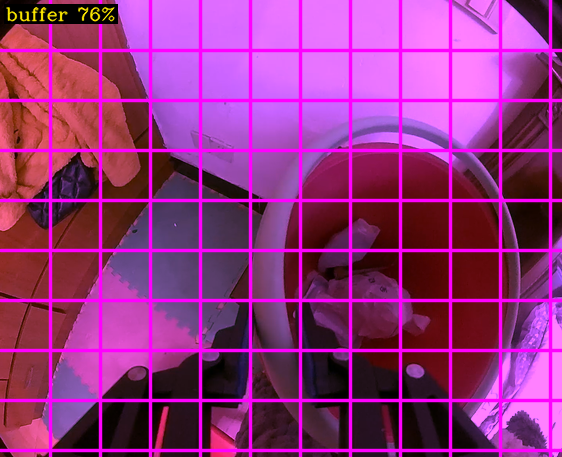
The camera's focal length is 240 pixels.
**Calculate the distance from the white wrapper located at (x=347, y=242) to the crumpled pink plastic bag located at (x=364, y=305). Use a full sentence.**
The direct distance between the white wrapper located at (x=347, y=242) and the crumpled pink plastic bag located at (x=364, y=305) works out to 3 inches.

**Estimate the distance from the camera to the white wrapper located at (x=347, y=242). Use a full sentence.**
The distance from the camera to the white wrapper located at (x=347, y=242) is 12 inches.

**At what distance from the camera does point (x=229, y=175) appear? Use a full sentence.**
Point (x=229, y=175) sits 35 inches from the camera.

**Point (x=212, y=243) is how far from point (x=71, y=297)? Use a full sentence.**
Point (x=71, y=297) and point (x=212, y=243) sit about 26 inches from each other.

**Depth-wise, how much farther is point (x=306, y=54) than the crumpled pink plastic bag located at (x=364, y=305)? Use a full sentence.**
Relative to the camera, point (x=306, y=54) is deeper than the crumpled pink plastic bag located at (x=364, y=305) by 4 inches.

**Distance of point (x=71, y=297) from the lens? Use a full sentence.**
From the lens, point (x=71, y=297) is about 26 inches away.

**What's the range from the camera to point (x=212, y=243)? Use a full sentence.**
Seen from the camera, point (x=212, y=243) lies at a depth of 37 inches.

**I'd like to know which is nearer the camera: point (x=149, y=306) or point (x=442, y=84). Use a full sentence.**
Looking at point (x=149, y=306) and point (x=442, y=84), the camera sits closer to point (x=442, y=84).

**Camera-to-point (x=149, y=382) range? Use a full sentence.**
The depth of point (x=149, y=382) is 2 inches.

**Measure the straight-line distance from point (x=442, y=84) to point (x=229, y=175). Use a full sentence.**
The real-world distance between point (x=442, y=84) and point (x=229, y=175) is approximately 30 inches.

